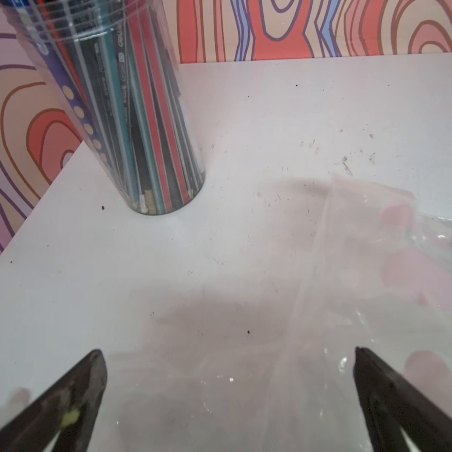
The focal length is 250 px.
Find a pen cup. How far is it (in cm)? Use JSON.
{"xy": [97, 46], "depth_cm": 12.8}
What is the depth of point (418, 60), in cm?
32.9
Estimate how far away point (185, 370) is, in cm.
16.0
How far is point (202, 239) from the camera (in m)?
0.212
